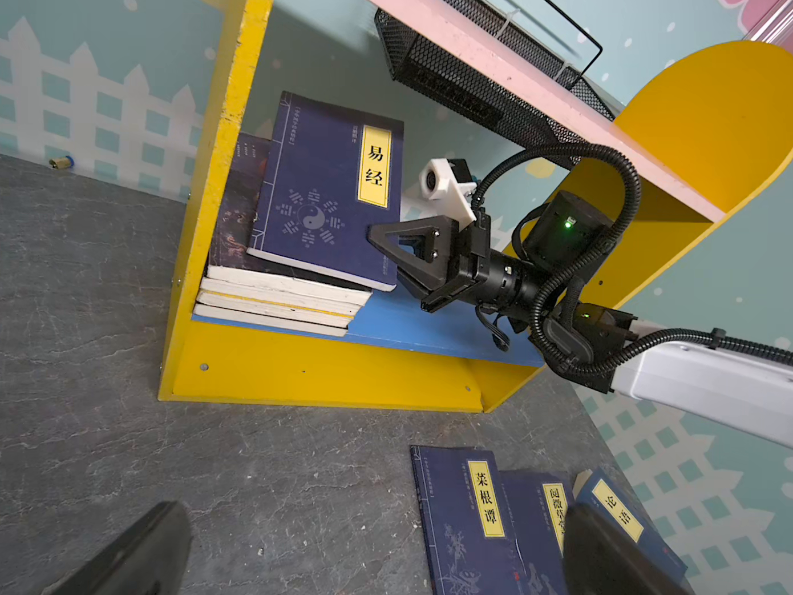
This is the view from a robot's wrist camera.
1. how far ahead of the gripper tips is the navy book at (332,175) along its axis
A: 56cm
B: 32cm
B
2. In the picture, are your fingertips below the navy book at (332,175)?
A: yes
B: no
A
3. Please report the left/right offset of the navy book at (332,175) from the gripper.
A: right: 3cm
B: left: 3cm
B
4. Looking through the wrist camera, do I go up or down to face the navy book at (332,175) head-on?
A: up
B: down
A
